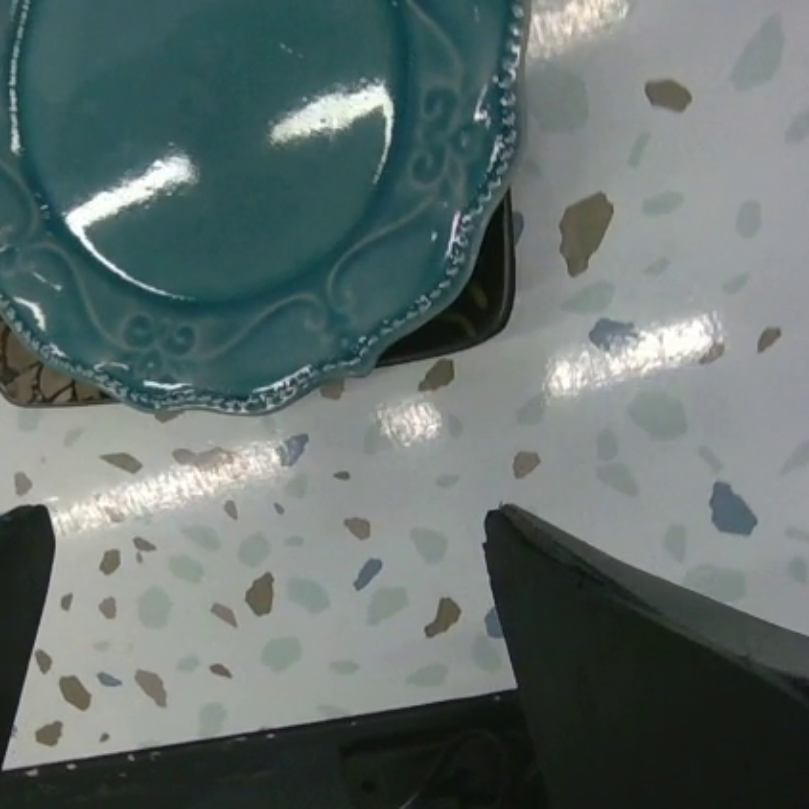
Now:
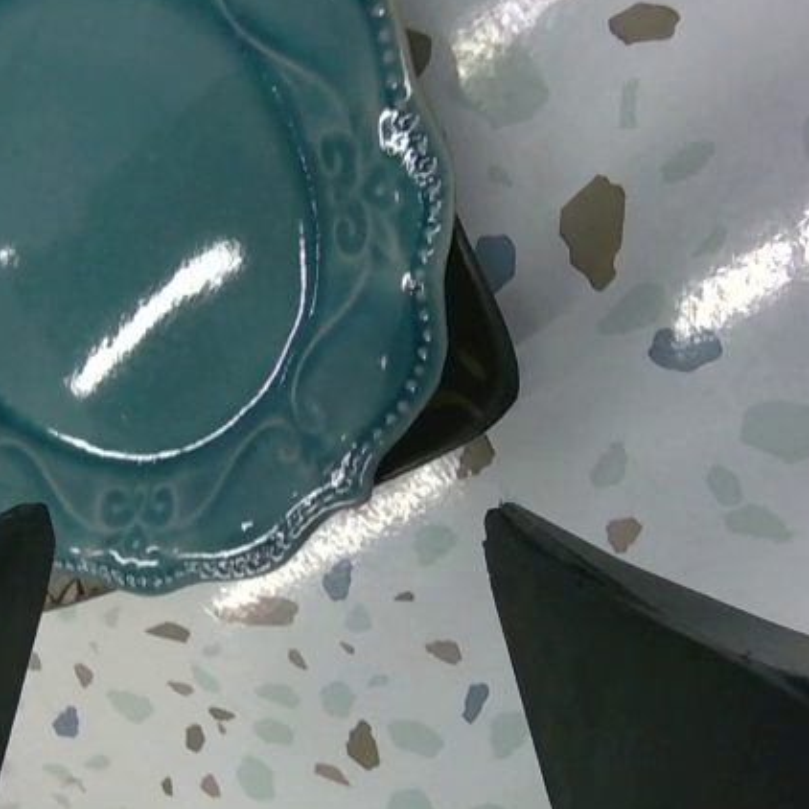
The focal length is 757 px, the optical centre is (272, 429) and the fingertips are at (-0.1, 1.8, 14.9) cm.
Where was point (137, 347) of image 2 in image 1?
[200, 198]
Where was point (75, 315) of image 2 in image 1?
[154, 153]
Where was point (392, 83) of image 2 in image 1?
[505, 66]
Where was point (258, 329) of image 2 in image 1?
[316, 215]
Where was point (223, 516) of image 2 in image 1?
[239, 361]
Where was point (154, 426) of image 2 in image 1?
[193, 271]
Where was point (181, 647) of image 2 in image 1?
[128, 477]
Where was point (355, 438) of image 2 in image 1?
[376, 323]
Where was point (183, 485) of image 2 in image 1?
[207, 328]
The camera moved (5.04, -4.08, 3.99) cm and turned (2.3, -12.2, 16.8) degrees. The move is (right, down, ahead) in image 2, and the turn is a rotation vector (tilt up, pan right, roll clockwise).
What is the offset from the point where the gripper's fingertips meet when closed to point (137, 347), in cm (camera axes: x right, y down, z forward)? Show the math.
Match in image 1: (200, 198)
Lens distortion: small
Without the rotation = (200, 198) rotated by (-2.3, 12.2, -16.8) degrees = (301, 239)
Disparity in x = 301 − 137 = 164 px
Pixels from centre = 301 − 272 = 29 px
Depth = (focal length × move right − pixels from centre × move ahead) / disparity = (757 × 5.04 − 29 × 3.99) / 164 = (3815.28 − 115.71) / 164 = 3699.57 / 164 = 22.6 cm
Right of the camera = (x − centre x) × depth / focal length = (137 − 272) × 22.6 / 757 = -4.0 cm
Down from the camera = (y − centre y) × depth / focal length = (347 − 429) × 22.6 / 757 = -2.4 cm
Offset = (right, down, depth) − fingertips = (-4.0, -2.4, 22.6) − (-0.1, 1.8, 14.9) = (-3.9, -4.2, 7.7) cm
Between the fingers? no
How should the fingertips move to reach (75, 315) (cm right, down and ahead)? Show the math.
Match in image 1: (154, 153)
Lens distortion: small
Without the rotation = (154, 153) rotated by (-2.3, 12.2, -16.8) degrees = (247, 213)
Disparity in x = 247 − 75 = 172 px
Pixels from centre = 247 − 272 = -25 px
Depth = (focal length × move right − pixels from centre × move ahead) / disparity = (757 × 5.04 − (-25) × 3.99) / 172 = (3815.28 − (-99.75)) / 172 = 3915.03 / 172 = 22.8 cm
Right of the camera = (x − centre x) × depth / focal length = (75 − 272) × 22.8 / 757 = -5.9 cm
Down from the camera = (y − centre y) × depth / focal length = (315 − 429) × 22.8 / 757 = -3.4 cm
Offset = (right, down, depth) − fingertips = (-5.9, -3.4, 22.8) − (-0.1, 1.8, 14.9) = (-5.8, -5.2, 7.9) cm
Between the fingers? no
